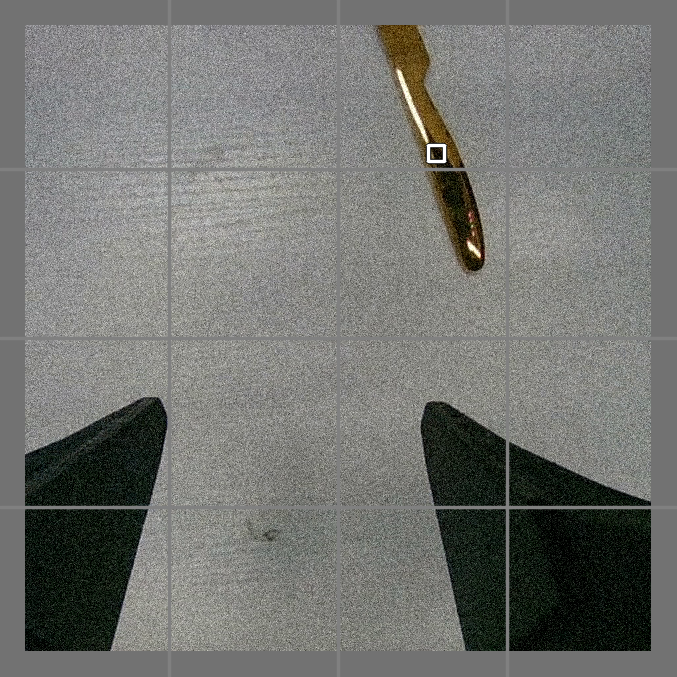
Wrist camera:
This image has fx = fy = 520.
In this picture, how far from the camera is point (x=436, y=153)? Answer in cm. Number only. 25.0
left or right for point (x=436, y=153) right
